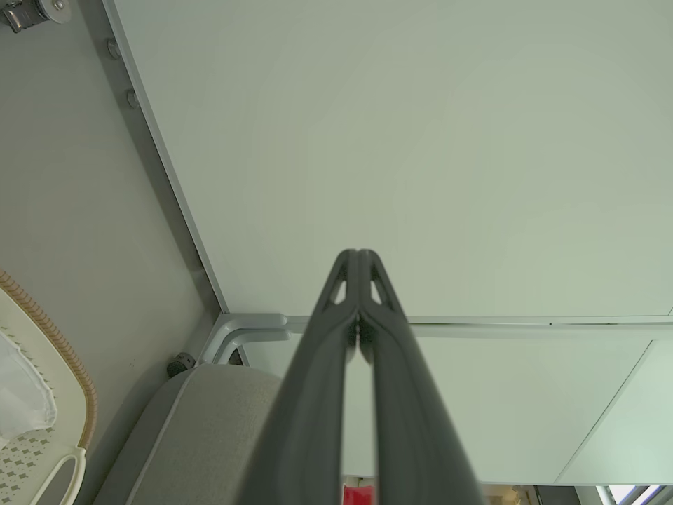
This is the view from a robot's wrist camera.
Prompt: From the camera's point of view, is the spot at (571, 49) more than 30 cm away? Yes or no?
Response: yes

Prompt: Using depth, how far is the spot at (214, 80) from the spot at (348, 219)? Round it.
Response: 35 cm

Prompt: Which is the more distant of the spot at (214, 80) and the spot at (567, 37)?
Response: the spot at (214, 80)

Prompt: which one is more distant the spot at (661, 456) or the spot at (348, 219)
Response: the spot at (661, 456)

Prompt: How far is the spot at (167, 274) from where the picture was taken? Round it.
Response: 80 cm

Prompt: What distance is the spot at (565, 231) from the camera at? Round it.
Response: 67 cm

Prompt: Could you work out the distance between the spot at (167, 274) and the spot at (661, 456)? Round it.
Response: 173 cm

